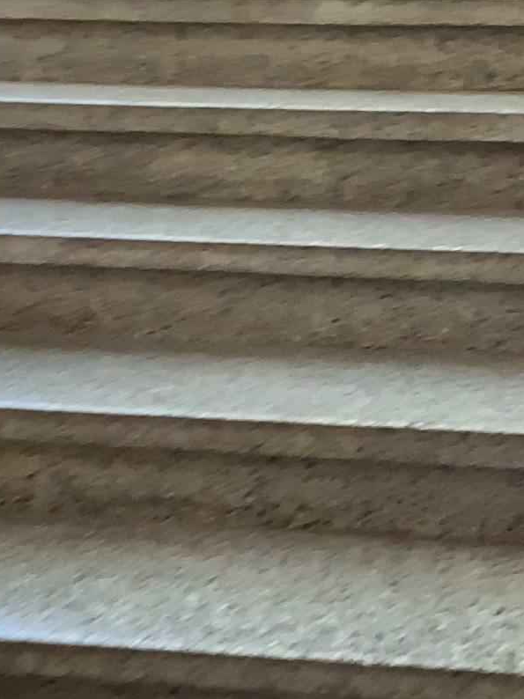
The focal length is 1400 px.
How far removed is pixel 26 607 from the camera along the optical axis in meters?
1.55

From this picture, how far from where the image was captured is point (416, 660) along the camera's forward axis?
56.7 inches

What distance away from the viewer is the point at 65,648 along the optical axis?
57.8 inches

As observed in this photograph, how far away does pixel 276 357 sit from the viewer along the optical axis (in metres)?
1.98

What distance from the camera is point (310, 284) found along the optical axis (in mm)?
1978

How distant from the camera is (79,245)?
1983 mm

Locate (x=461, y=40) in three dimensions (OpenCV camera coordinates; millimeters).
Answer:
(353, -546, 2493)

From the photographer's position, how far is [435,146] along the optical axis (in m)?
2.19

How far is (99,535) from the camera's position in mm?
1720

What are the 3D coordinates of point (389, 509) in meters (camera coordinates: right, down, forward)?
(0.16, 0.19, 1.71)

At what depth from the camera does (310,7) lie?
254 cm
